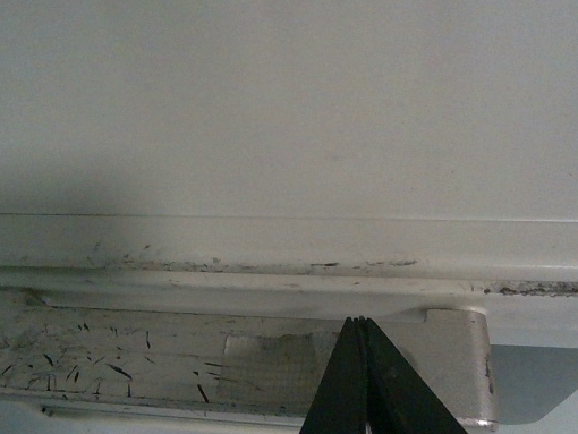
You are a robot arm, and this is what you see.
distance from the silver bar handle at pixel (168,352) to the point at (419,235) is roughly 2.6 in
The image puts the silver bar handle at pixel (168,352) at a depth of 4.3 in.
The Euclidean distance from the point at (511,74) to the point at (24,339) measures 6.1 in.
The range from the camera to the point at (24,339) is 4.6 in.
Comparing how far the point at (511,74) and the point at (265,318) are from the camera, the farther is the point at (511,74).
